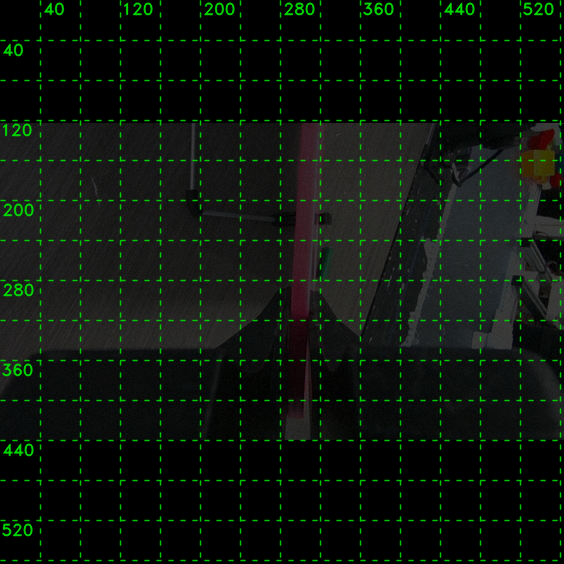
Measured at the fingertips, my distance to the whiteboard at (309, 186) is 5.3 cm.
